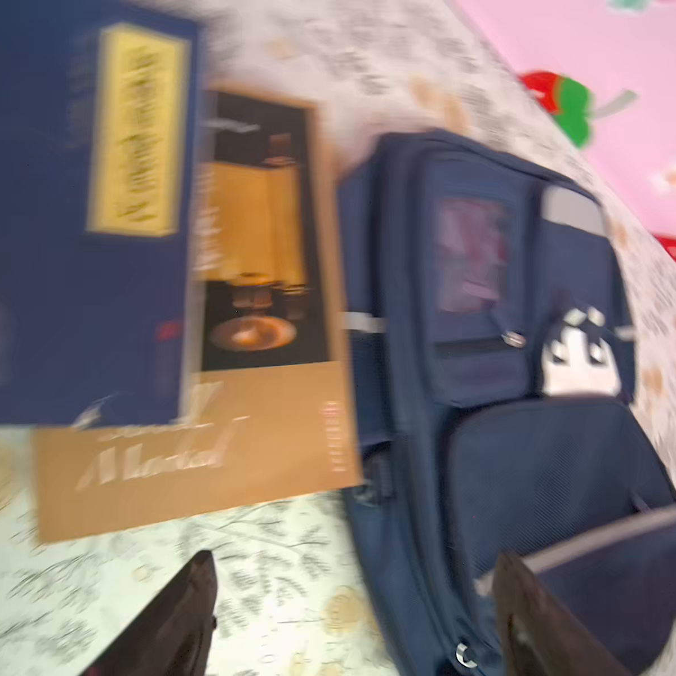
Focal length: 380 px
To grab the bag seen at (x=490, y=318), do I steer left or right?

right

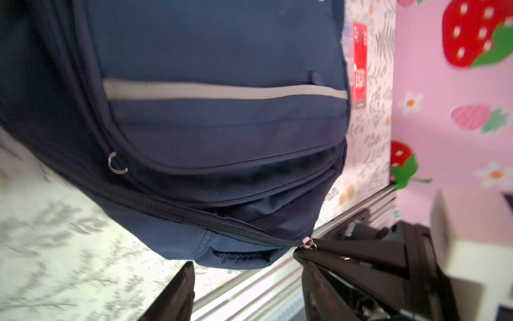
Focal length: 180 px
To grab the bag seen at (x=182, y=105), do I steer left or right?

left

